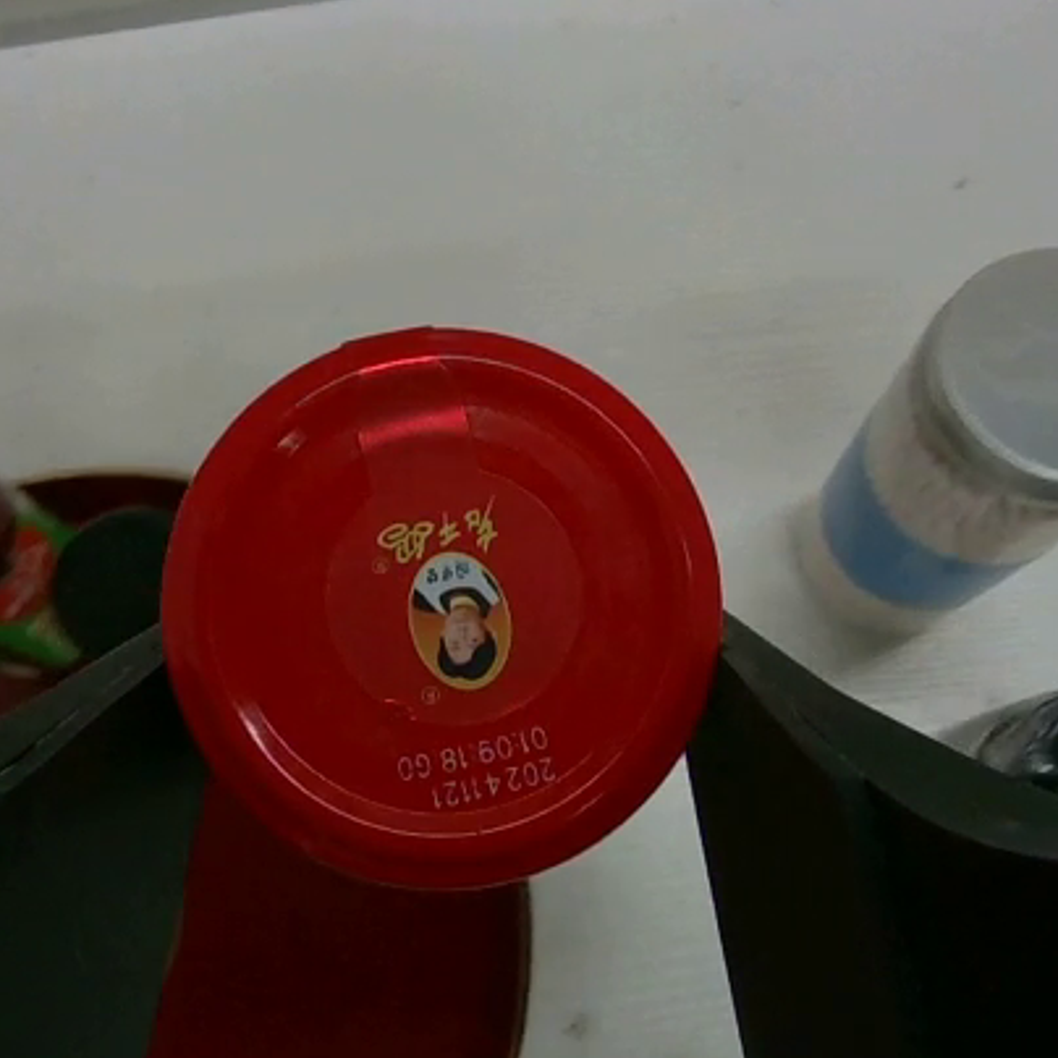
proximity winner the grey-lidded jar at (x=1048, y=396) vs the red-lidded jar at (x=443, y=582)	The red-lidded jar.
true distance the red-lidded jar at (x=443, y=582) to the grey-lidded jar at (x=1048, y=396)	163 mm.
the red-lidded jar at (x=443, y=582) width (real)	65 mm.
